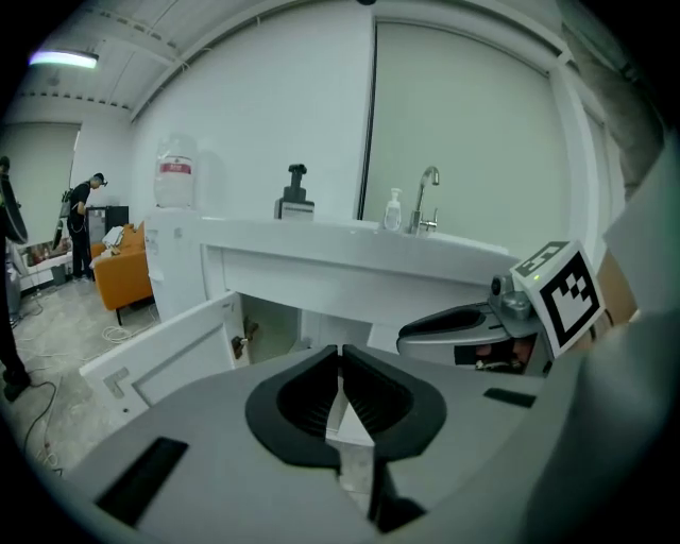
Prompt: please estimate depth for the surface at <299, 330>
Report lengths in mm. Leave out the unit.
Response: 829

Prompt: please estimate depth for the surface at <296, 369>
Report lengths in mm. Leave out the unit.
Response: 71

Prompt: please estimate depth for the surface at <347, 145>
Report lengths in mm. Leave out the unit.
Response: 624

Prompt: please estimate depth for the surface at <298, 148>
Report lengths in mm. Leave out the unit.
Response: 667

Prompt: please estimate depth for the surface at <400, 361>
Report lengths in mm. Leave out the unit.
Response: 78

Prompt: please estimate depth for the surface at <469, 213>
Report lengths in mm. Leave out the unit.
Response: 728

